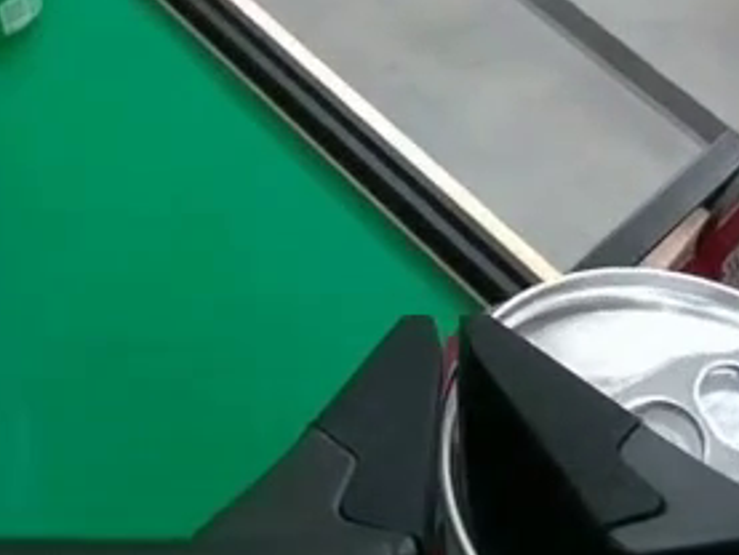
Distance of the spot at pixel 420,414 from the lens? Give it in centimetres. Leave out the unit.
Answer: 7.8
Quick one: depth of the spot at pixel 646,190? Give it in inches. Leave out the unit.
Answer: 60.6
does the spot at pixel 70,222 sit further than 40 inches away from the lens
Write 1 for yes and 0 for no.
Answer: 0
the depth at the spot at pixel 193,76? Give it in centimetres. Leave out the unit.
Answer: 47.6
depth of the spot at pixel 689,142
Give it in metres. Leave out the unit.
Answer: 1.607
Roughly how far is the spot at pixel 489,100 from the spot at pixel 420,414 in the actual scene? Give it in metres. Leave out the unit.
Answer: 1.575
